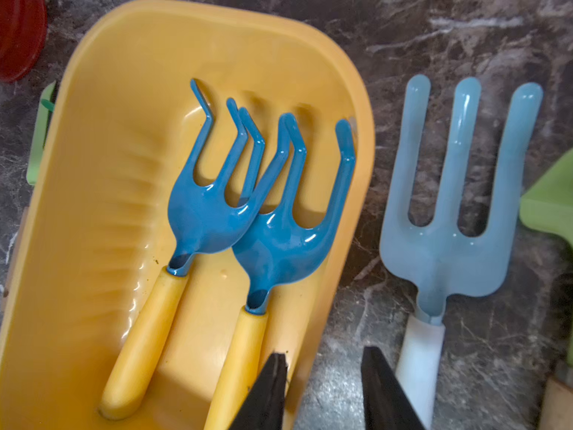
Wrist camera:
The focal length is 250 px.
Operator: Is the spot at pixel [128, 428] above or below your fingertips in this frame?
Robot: Below.
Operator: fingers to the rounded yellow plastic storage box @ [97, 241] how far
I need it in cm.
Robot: Approx. 14.8 centimetres.
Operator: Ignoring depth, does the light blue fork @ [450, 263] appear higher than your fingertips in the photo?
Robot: Yes.
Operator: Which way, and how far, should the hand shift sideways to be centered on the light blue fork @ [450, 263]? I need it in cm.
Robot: 7.0 centimetres to the right.
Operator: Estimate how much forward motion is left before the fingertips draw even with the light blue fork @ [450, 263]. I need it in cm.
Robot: Approx. 4.8 centimetres.
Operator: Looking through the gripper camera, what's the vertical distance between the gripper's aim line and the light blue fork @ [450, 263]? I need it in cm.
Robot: 1.1 centimetres up.
